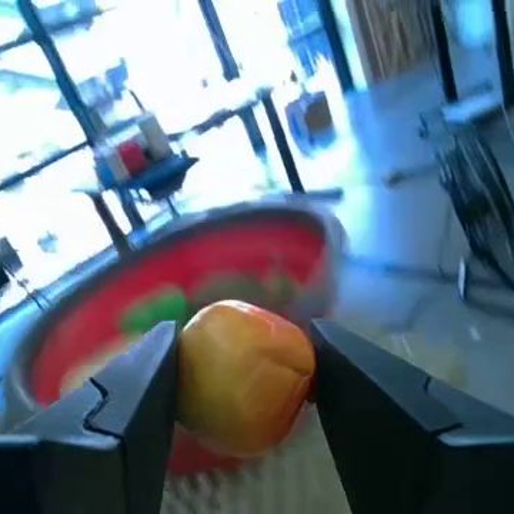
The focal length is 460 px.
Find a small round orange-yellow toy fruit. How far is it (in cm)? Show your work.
Location: (246, 351)
Opposite edges: (213, 449), (263, 310)
Apparent size = √((263 - 213)² + (449 - 310)²) = 148 px
Actual size ≈ 3.0 cm
Distance = focal length · actual size / apparent size = 460 · 3.0 / 148 = 9.3 cm
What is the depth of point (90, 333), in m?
0.31
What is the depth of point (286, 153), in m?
3.15
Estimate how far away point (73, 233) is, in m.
3.63
